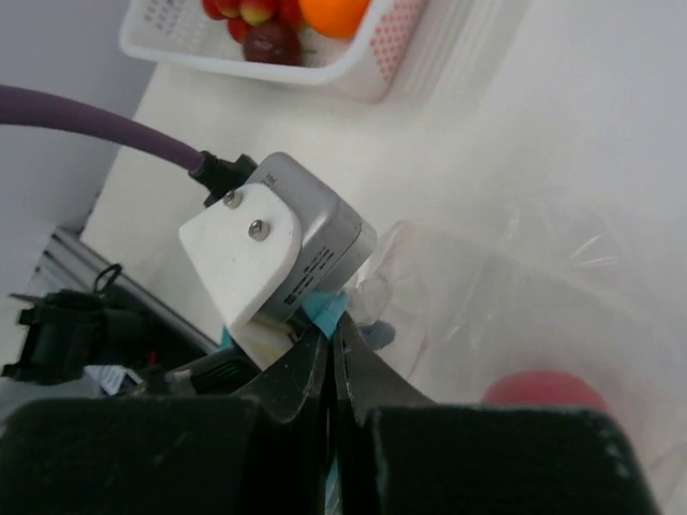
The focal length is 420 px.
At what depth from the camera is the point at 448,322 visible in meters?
0.33

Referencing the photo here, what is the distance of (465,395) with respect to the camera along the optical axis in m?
0.32

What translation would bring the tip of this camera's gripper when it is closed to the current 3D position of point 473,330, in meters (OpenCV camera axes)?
(0.104, 0.033, 0.173)

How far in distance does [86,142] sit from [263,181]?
677 mm

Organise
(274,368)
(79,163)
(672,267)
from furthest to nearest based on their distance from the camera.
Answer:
(79,163) > (672,267) > (274,368)

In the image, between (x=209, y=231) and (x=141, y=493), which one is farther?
(x=209, y=231)

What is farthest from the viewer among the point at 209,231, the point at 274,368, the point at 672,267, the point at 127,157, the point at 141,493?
the point at 127,157

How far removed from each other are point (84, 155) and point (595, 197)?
2.302ft

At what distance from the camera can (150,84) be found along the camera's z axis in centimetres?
61.9

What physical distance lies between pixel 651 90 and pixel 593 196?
0.09 meters

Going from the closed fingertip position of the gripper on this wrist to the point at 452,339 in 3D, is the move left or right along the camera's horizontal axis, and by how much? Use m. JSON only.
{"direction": "right", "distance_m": 0.089}

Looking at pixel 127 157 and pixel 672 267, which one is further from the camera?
pixel 127 157

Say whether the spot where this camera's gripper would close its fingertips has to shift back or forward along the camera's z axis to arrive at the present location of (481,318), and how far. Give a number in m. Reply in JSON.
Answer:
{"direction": "forward", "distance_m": 0.172}

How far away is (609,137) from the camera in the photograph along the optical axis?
0.993 feet

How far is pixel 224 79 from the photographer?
1.753ft

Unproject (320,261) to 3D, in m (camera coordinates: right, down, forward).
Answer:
(-0.006, 0.000, 0.117)

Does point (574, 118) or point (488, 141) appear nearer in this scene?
point (574, 118)

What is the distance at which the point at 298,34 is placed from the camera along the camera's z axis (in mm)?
465

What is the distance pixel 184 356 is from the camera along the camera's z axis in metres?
0.46

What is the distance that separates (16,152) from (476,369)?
67.2 centimetres

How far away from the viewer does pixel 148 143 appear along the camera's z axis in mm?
107

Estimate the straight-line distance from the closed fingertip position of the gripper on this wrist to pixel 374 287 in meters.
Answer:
0.21

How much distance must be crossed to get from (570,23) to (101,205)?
62.2 centimetres

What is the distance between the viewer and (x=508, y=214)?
327 mm

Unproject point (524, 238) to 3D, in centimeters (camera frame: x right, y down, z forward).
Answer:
(13.7, -1.7, 31.8)

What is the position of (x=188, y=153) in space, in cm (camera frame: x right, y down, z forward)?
(-4.4, -3.1, 11.9)

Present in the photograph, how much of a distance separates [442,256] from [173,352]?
315 mm
